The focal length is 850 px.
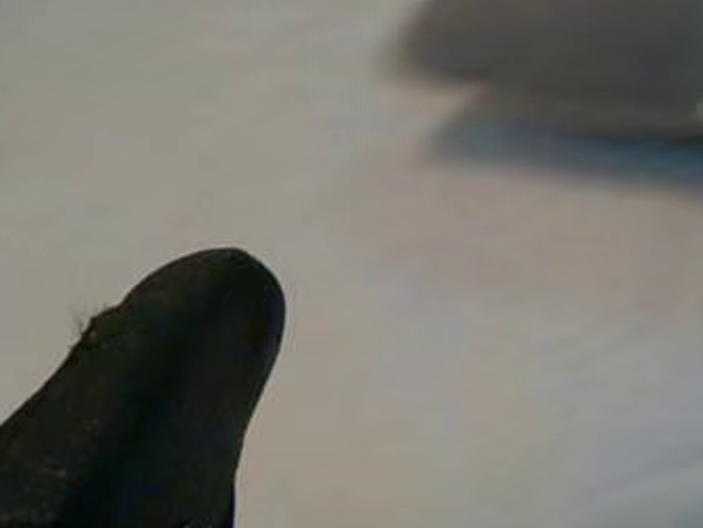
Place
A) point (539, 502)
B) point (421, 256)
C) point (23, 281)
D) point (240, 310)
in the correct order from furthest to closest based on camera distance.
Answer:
1. point (23, 281)
2. point (421, 256)
3. point (539, 502)
4. point (240, 310)

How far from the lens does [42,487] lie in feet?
0.211

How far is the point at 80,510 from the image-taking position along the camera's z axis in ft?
0.210

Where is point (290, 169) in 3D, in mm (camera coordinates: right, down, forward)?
(-35, -55, 507)

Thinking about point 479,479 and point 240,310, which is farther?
point 479,479

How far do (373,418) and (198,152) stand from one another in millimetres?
246

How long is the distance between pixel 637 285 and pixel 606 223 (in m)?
0.040

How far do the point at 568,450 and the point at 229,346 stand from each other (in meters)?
0.278

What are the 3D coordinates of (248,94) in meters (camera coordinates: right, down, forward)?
(-0.067, -0.112, 0.575)

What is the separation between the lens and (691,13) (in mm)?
315

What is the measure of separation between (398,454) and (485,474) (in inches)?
1.50

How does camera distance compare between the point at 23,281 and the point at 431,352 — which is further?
the point at 23,281

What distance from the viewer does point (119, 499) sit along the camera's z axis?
6.7 cm

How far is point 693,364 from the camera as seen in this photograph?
0.344m

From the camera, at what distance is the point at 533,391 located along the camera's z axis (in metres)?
0.358

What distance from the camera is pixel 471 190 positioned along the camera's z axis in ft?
1.454

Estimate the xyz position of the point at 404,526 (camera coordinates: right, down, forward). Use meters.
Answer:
(0.022, 0.106, 0.345)

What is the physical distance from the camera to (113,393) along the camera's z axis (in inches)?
2.87

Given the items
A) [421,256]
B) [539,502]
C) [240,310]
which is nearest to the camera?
[240,310]

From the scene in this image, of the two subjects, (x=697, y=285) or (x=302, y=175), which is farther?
(x=302, y=175)

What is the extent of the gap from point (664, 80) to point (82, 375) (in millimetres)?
304

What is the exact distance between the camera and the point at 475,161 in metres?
0.456

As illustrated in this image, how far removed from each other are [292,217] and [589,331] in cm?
18.5
